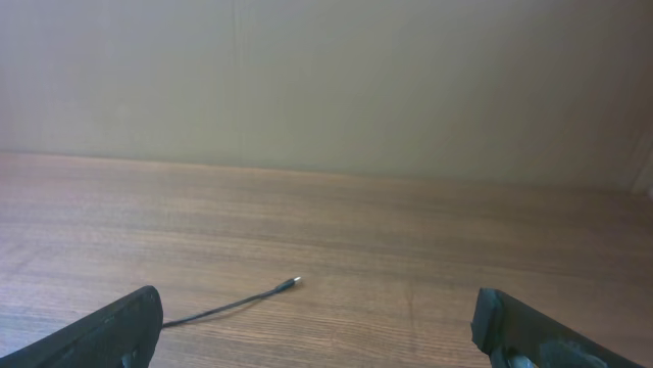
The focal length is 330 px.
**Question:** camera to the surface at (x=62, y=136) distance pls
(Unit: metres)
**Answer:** 0.669

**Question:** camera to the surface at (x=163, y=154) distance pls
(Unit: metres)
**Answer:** 0.666

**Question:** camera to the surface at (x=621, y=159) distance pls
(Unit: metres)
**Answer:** 0.573

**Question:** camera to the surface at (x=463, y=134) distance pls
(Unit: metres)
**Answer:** 0.587

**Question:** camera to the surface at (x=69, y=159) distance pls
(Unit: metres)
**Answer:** 0.647

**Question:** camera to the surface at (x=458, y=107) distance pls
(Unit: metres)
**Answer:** 0.570

